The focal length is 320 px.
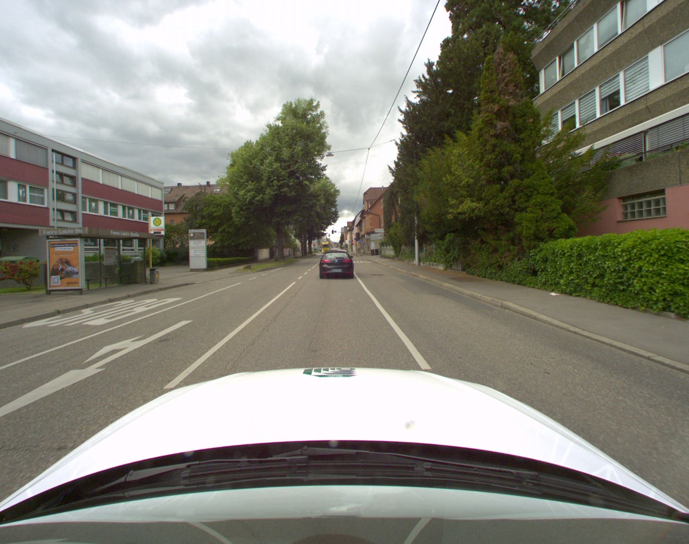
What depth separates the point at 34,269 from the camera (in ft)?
43.9

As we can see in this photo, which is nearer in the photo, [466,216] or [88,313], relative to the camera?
[88,313]

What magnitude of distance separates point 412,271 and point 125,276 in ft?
48.9

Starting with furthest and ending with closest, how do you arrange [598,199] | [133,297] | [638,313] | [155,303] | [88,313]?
1. [133,297]
2. [598,199]
3. [155,303]
4. [88,313]
5. [638,313]

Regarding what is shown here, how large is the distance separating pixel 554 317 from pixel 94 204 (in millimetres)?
35152

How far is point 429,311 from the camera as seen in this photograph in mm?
7729

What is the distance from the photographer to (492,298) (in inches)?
345

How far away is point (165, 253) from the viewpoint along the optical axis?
38.8 metres

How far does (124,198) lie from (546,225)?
36.7 m

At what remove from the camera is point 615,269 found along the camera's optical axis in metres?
7.33

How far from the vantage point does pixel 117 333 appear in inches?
255

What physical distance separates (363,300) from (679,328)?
6.15 metres

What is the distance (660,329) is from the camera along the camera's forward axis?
5.61 meters

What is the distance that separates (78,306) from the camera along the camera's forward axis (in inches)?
380

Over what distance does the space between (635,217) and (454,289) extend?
5646 mm

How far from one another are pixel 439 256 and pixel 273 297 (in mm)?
11707

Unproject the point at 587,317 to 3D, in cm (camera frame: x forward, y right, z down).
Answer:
(654, 465, 84)

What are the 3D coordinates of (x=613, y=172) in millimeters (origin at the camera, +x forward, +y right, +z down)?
(10629, 8639, -3195)

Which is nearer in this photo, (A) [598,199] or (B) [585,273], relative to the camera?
(B) [585,273]

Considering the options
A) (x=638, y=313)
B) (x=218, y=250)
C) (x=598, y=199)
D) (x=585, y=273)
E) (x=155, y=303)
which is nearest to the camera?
(x=638, y=313)

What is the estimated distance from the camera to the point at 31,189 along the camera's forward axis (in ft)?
71.4

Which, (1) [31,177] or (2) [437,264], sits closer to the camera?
(2) [437,264]

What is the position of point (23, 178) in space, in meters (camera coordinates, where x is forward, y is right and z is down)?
(20.73, -22.77, -6.54)
